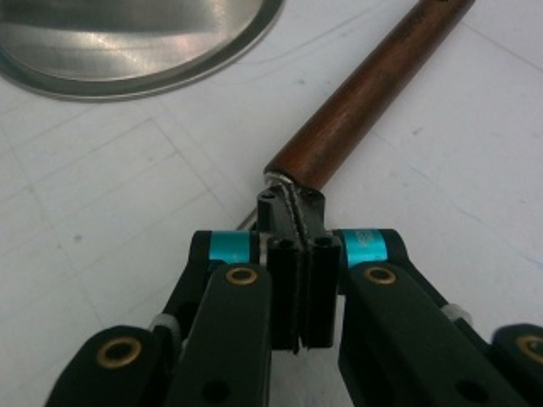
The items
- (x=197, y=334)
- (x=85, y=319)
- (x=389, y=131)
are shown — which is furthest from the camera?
(x=389, y=131)

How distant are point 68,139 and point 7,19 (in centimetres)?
8.0

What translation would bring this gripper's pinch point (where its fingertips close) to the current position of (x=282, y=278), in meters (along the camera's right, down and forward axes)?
(0.000, 0.009, -0.039)

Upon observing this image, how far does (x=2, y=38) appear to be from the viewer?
152mm

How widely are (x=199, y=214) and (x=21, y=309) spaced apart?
58 millimetres

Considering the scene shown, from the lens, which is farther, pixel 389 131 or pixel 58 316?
pixel 389 131

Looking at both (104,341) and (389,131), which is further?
(389,131)

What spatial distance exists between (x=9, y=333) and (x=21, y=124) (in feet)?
0.257

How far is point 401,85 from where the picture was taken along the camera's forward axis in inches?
5.23

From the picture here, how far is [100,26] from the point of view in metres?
0.152

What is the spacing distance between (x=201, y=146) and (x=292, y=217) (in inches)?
2.27

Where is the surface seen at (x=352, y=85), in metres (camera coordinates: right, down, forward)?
(0.027, -0.040, 0.126)

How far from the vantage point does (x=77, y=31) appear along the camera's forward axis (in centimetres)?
15.3

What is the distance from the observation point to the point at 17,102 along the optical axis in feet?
0.454

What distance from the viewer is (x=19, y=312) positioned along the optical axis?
100mm

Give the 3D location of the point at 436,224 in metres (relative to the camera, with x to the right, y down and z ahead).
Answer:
(0.050, 0.006, 0.116)

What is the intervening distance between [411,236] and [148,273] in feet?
0.260

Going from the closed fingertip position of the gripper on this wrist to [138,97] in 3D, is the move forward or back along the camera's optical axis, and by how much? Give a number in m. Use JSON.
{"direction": "forward", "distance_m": 0.026}

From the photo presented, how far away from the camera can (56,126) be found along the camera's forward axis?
13.3 centimetres

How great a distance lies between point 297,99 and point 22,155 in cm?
10.2

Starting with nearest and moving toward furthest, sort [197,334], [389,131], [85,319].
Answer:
[197,334], [85,319], [389,131]

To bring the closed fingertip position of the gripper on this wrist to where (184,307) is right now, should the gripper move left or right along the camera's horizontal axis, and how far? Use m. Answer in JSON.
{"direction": "left", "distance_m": 0.018}

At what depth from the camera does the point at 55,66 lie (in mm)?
143

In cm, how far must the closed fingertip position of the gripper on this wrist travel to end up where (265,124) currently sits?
4.1

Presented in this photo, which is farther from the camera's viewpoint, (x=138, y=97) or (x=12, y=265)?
(x=138, y=97)

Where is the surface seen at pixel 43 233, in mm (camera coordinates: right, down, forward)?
(-72, 9, 112)

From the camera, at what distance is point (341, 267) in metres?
0.078
